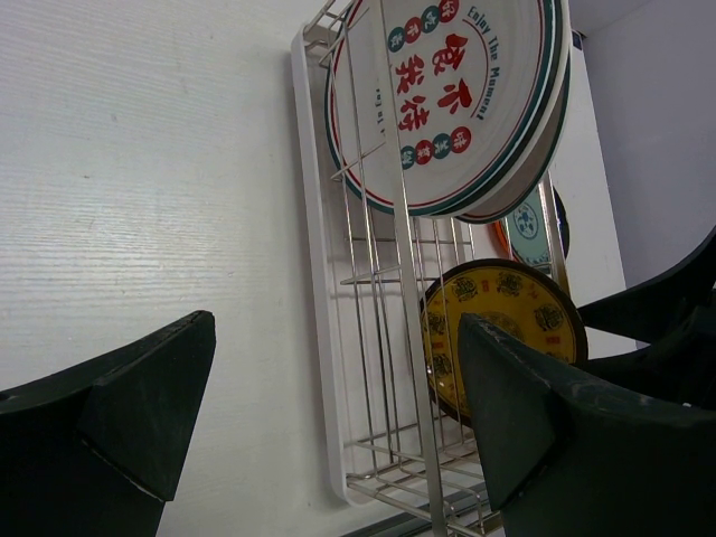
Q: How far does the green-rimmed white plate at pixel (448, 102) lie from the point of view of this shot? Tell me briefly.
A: Somewhere near 31.4 cm.
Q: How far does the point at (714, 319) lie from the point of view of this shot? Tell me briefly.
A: Somewhere near 21.5 cm.
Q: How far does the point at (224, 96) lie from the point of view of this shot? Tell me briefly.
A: Somewhere near 37.8 cm.
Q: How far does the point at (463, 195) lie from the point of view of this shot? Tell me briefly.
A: Somewhere near 28.9 cm.
